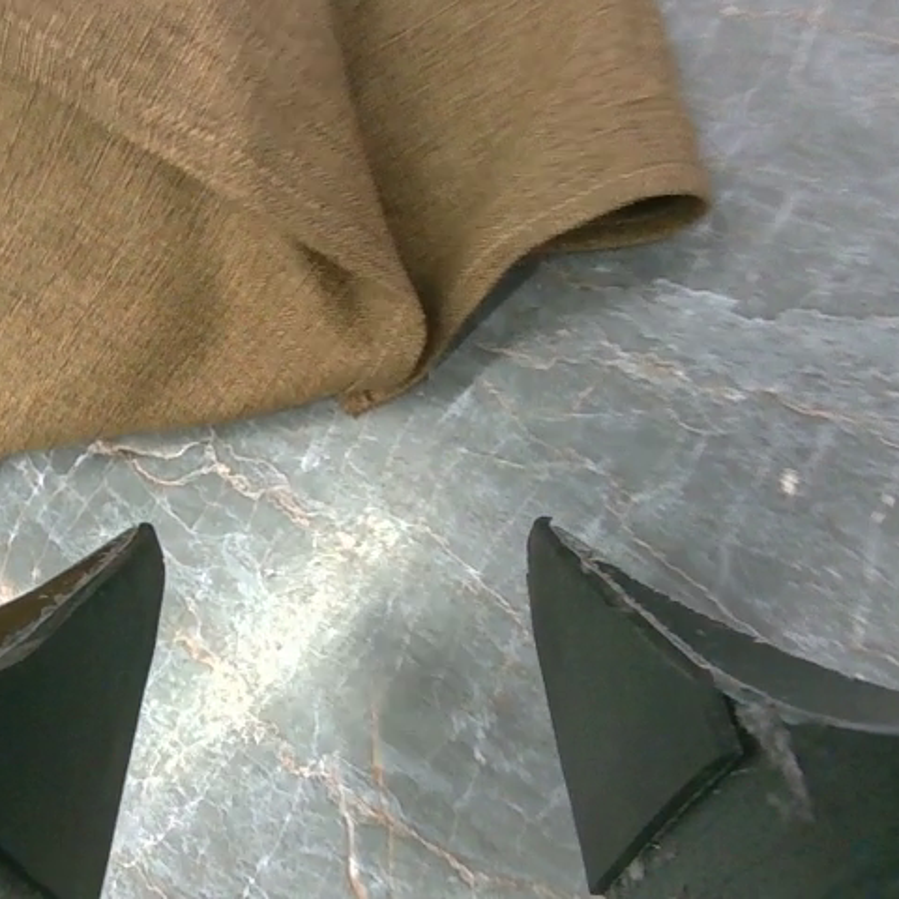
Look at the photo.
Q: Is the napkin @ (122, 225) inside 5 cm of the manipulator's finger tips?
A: no
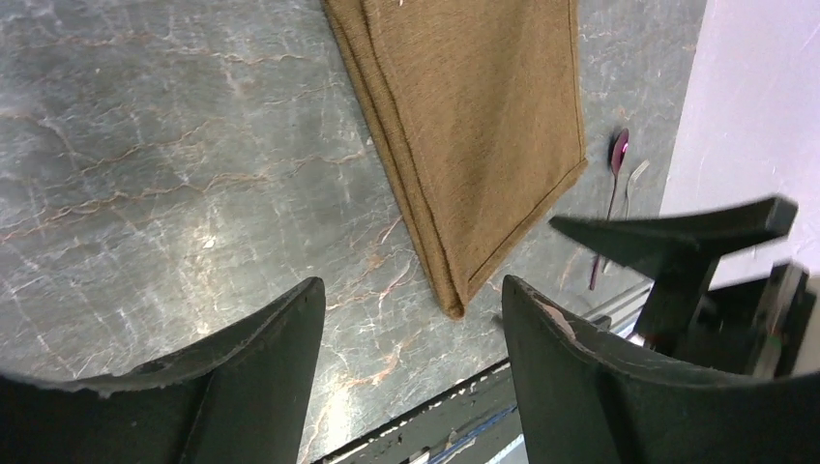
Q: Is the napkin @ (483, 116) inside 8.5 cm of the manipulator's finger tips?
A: no
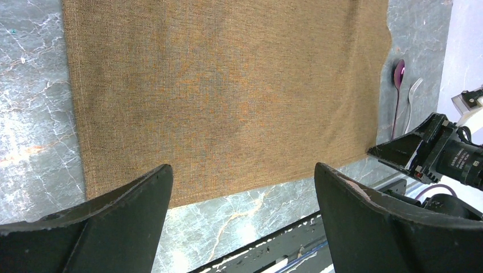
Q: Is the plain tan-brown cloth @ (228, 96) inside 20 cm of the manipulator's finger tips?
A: yes
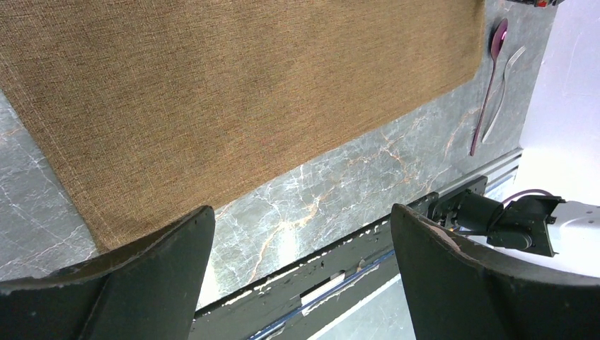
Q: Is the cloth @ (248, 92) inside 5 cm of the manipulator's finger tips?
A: no
